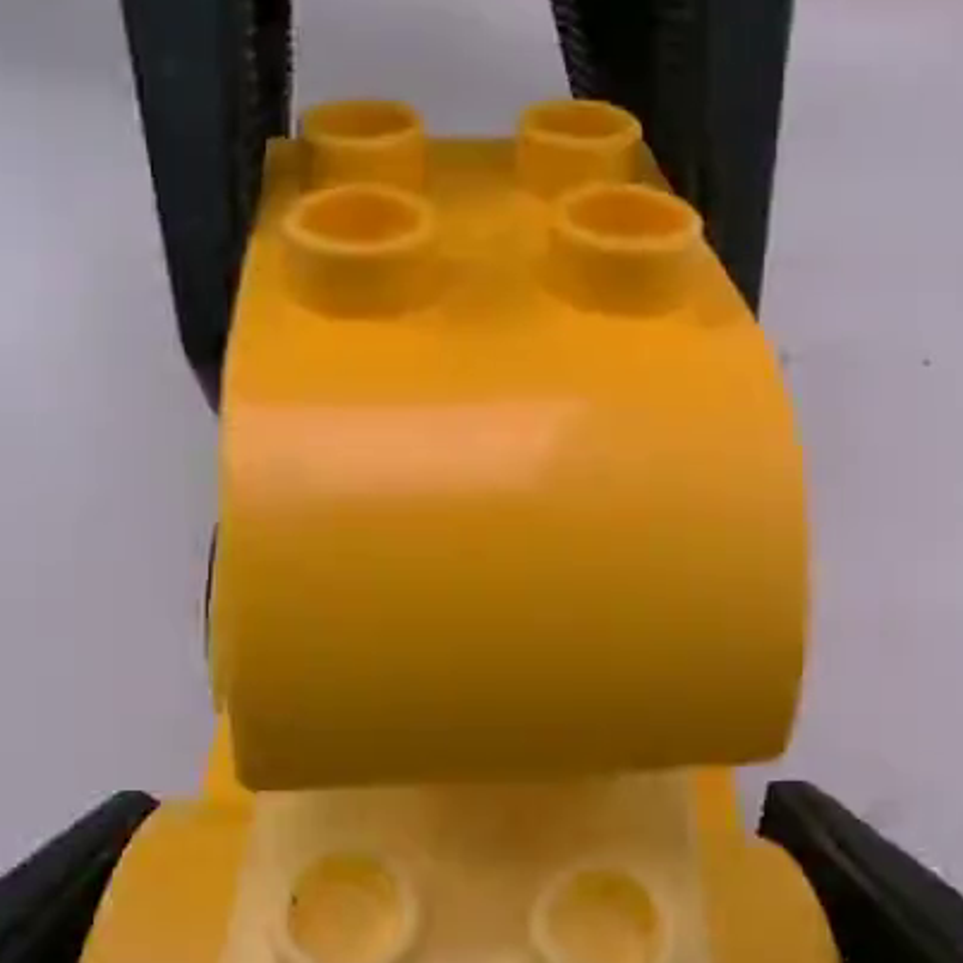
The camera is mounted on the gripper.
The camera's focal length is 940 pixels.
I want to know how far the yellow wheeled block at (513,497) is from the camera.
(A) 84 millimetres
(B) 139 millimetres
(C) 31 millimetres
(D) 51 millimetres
(D) 51 millimetres
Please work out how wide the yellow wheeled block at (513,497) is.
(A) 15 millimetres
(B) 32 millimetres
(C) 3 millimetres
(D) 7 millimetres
(B) 32 millimetres
